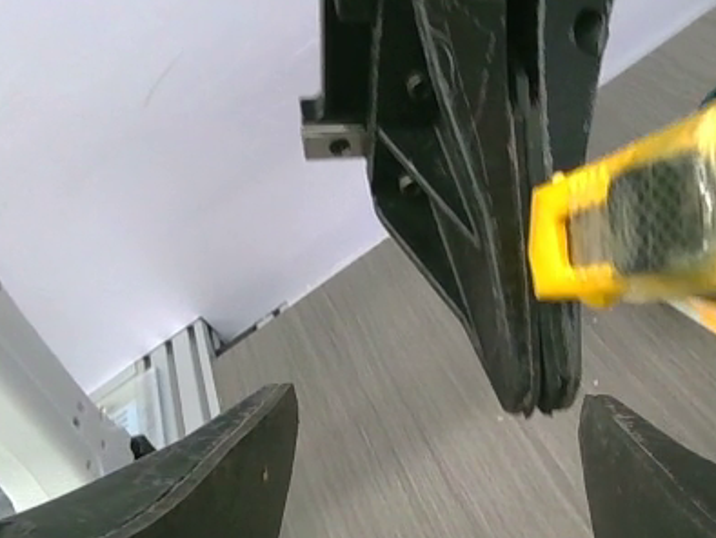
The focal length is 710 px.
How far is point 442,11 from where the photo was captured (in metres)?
0.144

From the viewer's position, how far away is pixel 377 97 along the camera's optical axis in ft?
0.586

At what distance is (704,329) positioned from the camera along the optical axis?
17.90 inches

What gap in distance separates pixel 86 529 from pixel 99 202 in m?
0.671

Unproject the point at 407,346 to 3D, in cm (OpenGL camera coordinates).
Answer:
(4.3, -6.6, -59.8)

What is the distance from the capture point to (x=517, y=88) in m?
0.151

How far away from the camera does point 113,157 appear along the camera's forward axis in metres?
0.689

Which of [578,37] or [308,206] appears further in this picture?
[308,206]

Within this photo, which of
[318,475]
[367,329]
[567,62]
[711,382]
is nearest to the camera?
[567,62]

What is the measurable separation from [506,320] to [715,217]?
0.071 metres

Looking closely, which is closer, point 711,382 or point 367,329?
point 711,382

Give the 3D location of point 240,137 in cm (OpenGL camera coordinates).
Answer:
(-10.9, 12.4, -70.7)

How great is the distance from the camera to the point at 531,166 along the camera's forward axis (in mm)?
149

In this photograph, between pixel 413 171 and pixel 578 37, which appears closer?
pixel 578 37

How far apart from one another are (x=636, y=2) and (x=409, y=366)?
0.460 meters

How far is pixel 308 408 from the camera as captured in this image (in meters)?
0.615

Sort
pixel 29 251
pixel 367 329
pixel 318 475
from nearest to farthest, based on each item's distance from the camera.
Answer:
pixel 318 475 < pixel 367 329 < pixel 29 251

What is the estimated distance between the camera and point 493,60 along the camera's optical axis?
0.147 metres

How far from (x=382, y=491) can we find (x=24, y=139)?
1.426 feet

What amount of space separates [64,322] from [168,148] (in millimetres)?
220

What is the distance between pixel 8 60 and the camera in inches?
24.64

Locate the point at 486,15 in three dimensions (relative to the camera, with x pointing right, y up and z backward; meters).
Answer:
(0.026, 0.051, -0.145)

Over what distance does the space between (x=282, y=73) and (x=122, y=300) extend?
0.287 meters
